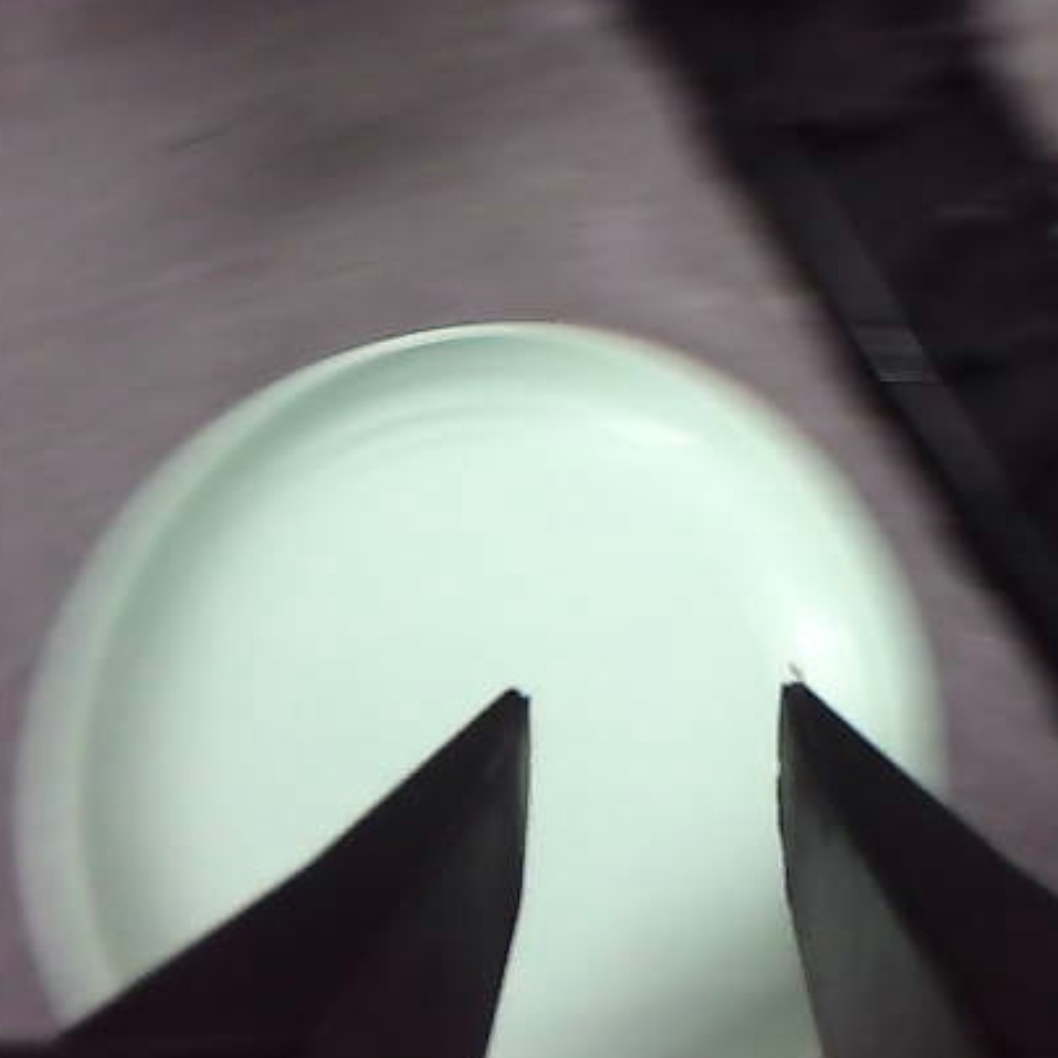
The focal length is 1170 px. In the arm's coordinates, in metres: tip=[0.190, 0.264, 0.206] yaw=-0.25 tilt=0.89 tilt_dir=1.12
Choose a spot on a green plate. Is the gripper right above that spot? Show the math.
Green plate: pixel (471, 609)
Where the gripper would land: (463, 925)
Gap right in the image ≈ -0.005 m
Gap up in the image ≈ 0.076 m
Image right, in the arm's axes = (cos(yaw), sin(yaw)) = (cos(-0.25), sin(-0.25)) = (0.969, -0.247)
Image up, in the arm's axes = (-sin(yaw), cos(yaw)) = (0.247, 0.969)
Move = gap right × image right + gap up × image up = -0.005 × (0.969, -0.247) + 0.076 × (0.247, 0.969) = (0.014, 0.075) m
Target = tip + move = (0.190, 0.264) + (0.014, 0.075) = (0.204, 0.339) m
Distance to move = √(0.014² + 0.075²) = 0.076 m
Lined up (within 0.02 m)? 0.076 ≥ 0.02, so no
